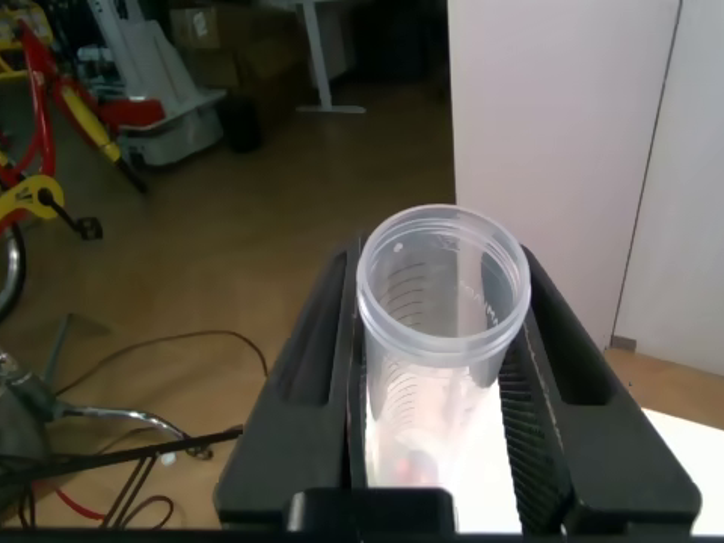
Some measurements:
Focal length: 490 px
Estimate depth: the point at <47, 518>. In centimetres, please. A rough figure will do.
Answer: 115 centimetres or so.
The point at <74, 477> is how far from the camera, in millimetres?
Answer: I'd say 1223 millimetres.
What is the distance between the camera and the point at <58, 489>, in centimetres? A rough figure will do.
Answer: 121 centimetres, roughly.
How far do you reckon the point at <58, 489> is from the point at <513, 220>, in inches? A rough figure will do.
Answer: Straight line: 49 inches.
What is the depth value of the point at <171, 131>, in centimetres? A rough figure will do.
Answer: The depth is 294 centimetres.
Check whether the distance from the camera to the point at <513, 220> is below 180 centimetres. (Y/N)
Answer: Y.
